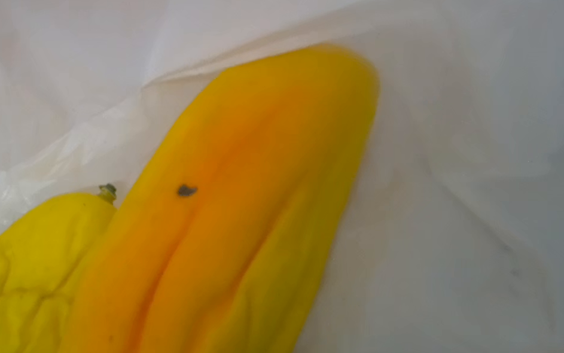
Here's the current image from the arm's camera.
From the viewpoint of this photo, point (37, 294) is 0.104 metres away.
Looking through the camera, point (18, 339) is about 0.097 metres away.
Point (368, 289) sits 0.119 metres from the camera.
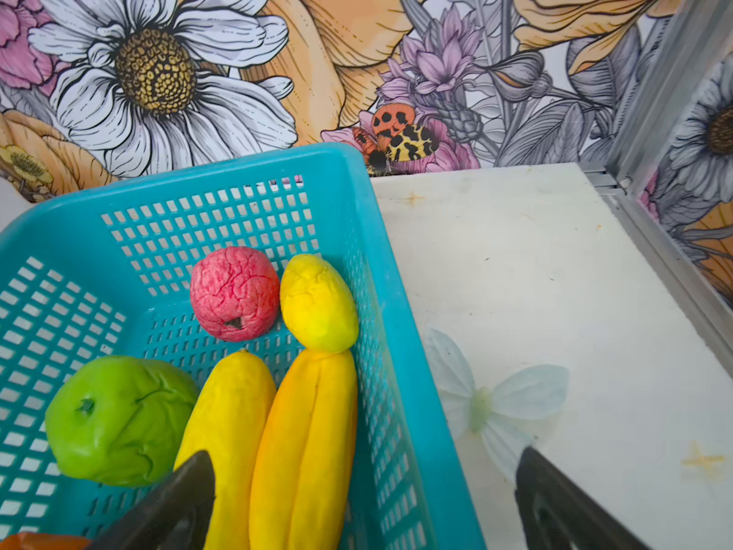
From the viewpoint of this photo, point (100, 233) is 0.251 metres away.
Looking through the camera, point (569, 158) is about 0.422 metres away.
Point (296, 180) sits 0.260 metres from the camera.
